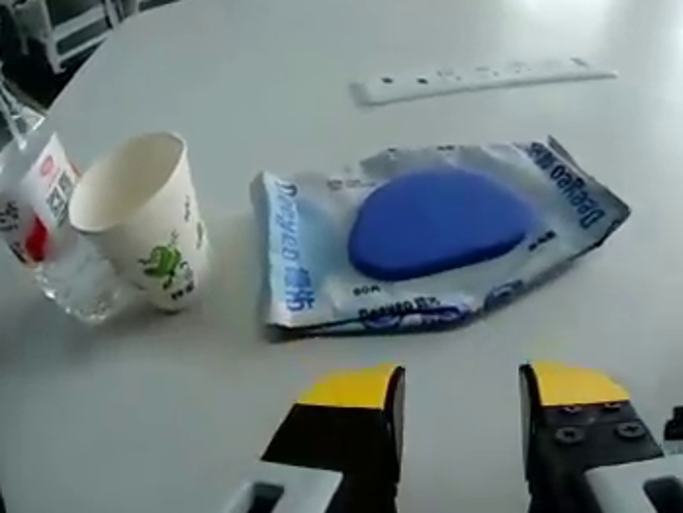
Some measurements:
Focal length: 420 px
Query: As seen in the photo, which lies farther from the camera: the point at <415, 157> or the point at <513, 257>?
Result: point at <415, 157>
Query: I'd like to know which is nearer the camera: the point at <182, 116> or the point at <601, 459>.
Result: point at <601, 459>
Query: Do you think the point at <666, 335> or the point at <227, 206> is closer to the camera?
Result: point at <666, 335>
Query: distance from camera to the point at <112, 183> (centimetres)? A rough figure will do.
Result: 21
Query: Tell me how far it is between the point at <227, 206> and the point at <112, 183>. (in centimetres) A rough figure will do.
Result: 9
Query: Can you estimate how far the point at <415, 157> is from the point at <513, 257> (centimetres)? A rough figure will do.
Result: 10
